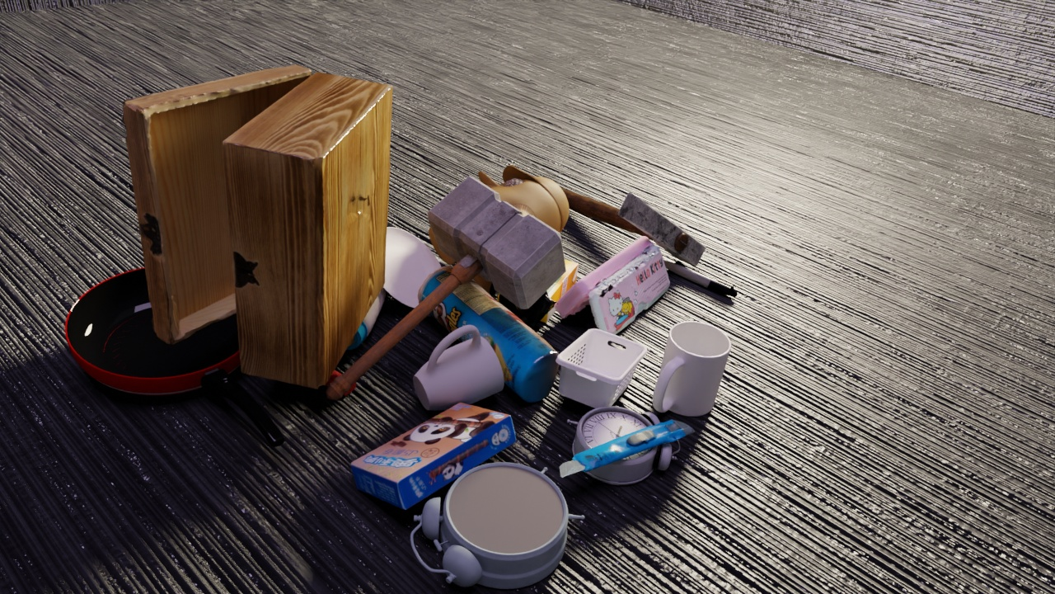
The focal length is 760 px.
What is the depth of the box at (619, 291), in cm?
109.1
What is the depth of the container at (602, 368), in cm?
92.0
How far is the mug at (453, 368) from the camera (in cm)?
87.1
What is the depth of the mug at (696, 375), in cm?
91.0
